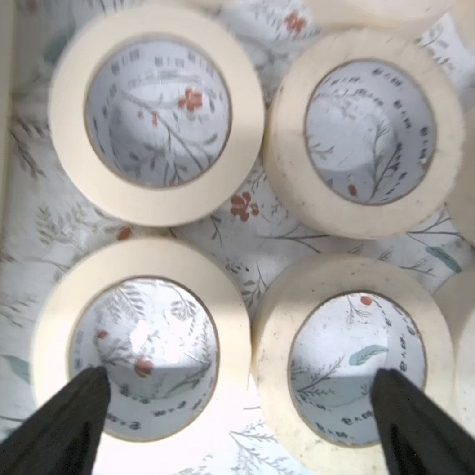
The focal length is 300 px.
how far sideways is the cream-beige masking-tape roll at 144,312 from the tool tip
0.066 m left
After a 0.038 m push forward along its pointing axis, is the end effector still shy of the cream-beige masking-tape roll at 144,312? Write 1 for yes and 0 for no.
1
